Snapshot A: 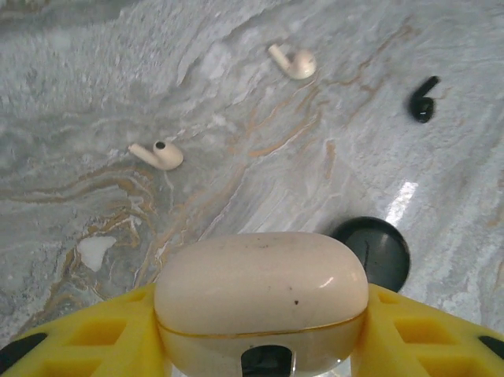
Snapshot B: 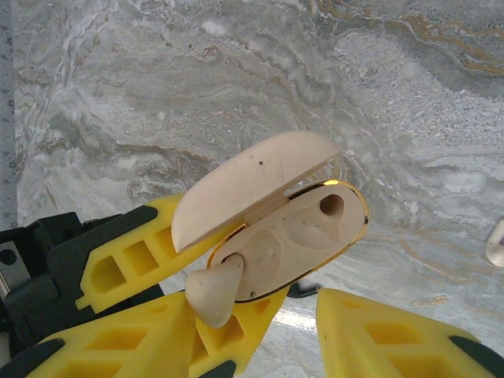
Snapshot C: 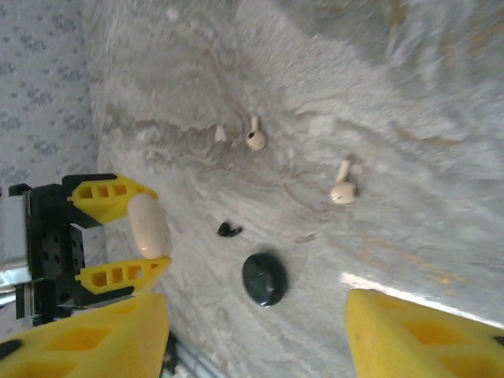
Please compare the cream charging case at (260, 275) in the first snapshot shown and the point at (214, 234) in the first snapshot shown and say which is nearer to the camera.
cream charging case at (260, 275) in the first snapshot shown
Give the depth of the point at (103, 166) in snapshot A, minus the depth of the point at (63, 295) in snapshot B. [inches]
2.5
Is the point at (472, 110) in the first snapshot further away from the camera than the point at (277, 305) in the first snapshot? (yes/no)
Yes
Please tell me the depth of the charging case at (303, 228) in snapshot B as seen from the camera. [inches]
3.8
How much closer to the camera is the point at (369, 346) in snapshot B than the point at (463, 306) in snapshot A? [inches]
5.2
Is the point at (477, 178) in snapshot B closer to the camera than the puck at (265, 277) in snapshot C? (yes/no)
Yes
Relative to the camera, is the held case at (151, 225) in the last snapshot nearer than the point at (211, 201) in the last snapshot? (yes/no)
Yes
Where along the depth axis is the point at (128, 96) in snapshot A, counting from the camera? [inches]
7.3
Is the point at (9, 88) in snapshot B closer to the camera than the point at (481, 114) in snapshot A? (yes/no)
No
